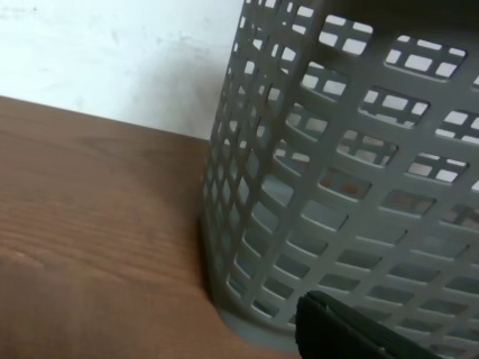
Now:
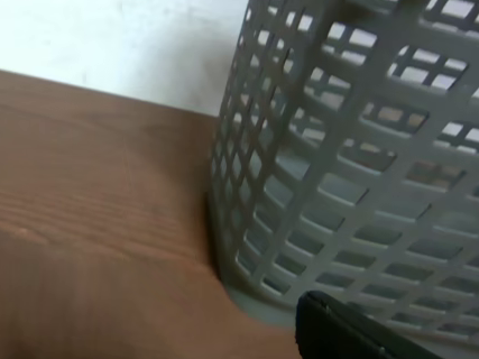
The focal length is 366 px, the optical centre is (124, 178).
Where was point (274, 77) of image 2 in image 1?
[259, 108]
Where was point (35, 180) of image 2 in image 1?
[31, 204]
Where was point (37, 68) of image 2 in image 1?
[34, 94]
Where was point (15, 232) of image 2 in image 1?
[11, 257]
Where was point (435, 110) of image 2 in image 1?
[404, 143]
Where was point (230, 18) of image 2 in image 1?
[220, 47]
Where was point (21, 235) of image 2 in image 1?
[18, 259]
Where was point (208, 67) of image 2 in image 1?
[199, 93]
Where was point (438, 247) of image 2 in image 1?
[417, 270]
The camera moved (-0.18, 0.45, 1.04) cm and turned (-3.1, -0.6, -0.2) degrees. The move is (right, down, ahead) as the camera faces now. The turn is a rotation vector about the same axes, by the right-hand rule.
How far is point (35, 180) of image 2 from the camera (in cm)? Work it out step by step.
Match in image 1: (31, 204)
Lens distortion: small
Without the rotation = (31, 204) rotated by (3.1, 0.6, 0.2) degrees = (35, 184)
Disparity in y = 184 - 180 = 4 px, too small to triangulate
Estimated depth ≈ 37.9 cm
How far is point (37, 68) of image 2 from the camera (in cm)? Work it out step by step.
Match in image 1: (34, 94)
Lens distortion: small
Without the rotation = (34, 94) rotated by (3.1, 0.6, 0.2) degrees = (37, 73)
Disparity in y = 73 - 68 = 5 px, too small to triangulate
Estimated depth ≈ 59.0 cm
